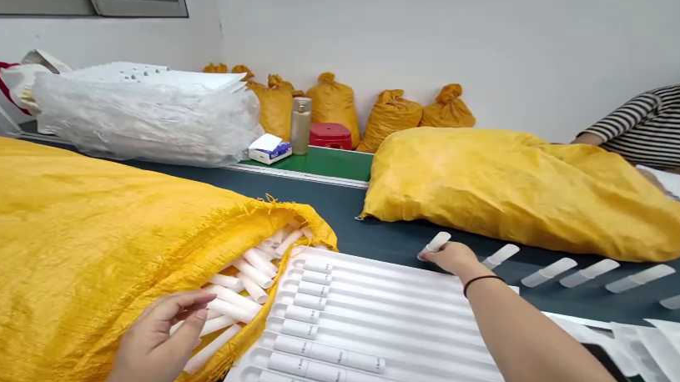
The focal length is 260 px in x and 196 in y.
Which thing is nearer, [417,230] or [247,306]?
[247,306]

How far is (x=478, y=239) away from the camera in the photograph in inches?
27.02

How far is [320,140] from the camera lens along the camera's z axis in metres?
1.727

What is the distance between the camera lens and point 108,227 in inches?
15.92

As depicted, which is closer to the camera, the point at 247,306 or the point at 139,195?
the point at 247,306

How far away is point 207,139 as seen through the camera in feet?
2.245

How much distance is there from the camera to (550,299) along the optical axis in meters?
0.522

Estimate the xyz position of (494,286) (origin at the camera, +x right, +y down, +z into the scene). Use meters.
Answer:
(0.208, 0.174, 0.356)

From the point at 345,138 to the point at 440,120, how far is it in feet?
3.251

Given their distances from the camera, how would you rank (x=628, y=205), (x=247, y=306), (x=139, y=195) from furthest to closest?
(x=628, y=205) > (x=139, y=195) > (x=247, y=306)

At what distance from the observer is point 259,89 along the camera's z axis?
6.037ft

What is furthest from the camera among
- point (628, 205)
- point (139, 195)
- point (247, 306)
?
point (628, 205)

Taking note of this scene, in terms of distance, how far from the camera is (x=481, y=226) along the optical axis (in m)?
0.629

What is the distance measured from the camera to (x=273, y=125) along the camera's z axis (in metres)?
1.880

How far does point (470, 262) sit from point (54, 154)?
0.855 metres

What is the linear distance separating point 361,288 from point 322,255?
105mm

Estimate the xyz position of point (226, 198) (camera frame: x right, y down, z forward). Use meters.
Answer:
(-0.252, 0.021, 0.560)

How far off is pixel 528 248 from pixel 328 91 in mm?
1887

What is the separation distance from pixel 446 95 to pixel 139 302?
2.490 meters

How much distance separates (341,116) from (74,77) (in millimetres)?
1701

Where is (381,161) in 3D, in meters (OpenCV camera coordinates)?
(0.101, -0.093, 0.725)

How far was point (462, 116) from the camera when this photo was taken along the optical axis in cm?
234.5
